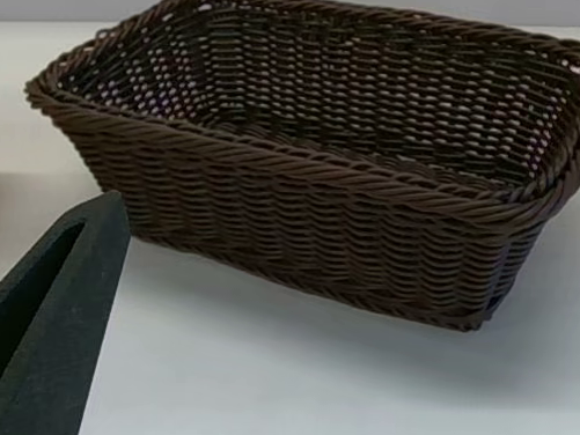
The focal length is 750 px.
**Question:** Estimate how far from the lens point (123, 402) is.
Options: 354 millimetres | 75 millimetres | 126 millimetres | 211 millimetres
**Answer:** 354 millimetres

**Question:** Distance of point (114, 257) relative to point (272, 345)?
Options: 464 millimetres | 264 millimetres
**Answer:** 264 millimetres

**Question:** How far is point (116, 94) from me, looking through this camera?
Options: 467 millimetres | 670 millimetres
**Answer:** 467 millimetres

